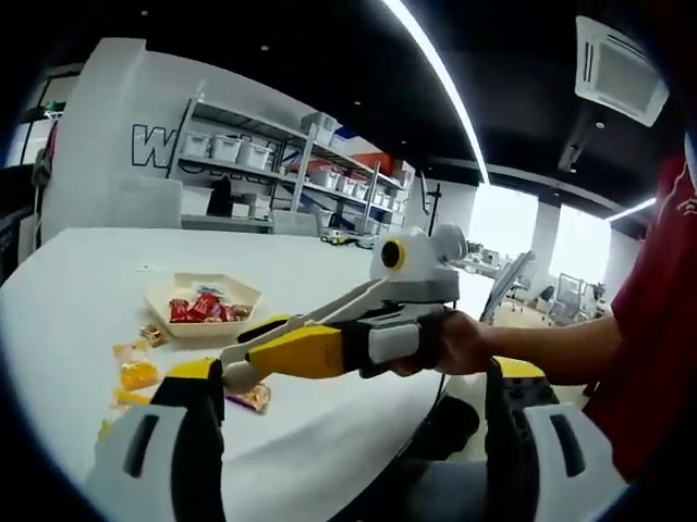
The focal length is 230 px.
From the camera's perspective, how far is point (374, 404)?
23.2 centimetres

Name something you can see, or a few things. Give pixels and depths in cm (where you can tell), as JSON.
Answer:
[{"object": "darker packet", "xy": [253, 398], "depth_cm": 18.7}, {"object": "white table", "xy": [88, 272]}, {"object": "cream hexagonal tray", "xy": [174, 285], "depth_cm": 34.4}]

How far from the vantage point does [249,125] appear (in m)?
2.186

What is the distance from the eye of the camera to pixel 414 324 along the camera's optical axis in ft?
0.453

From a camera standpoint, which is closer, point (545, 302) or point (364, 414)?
point (364, 414)

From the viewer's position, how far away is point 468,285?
3.640 ft

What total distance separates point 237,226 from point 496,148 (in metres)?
4.529

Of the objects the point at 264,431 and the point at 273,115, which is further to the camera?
the point at 273,115

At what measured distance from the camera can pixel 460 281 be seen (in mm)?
1178

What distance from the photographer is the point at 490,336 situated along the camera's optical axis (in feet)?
0.624

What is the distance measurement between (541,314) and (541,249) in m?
1.538

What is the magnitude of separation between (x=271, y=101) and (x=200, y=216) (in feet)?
6.290

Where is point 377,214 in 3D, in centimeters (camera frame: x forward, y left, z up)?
(469.2, -49.8, 95.9)

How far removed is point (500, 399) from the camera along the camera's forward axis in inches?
2.51

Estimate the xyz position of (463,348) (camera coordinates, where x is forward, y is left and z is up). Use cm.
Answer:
(18.8, -10.4, -8.3)

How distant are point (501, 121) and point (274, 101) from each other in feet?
10.933

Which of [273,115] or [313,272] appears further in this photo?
[273,115]

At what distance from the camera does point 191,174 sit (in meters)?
2.013
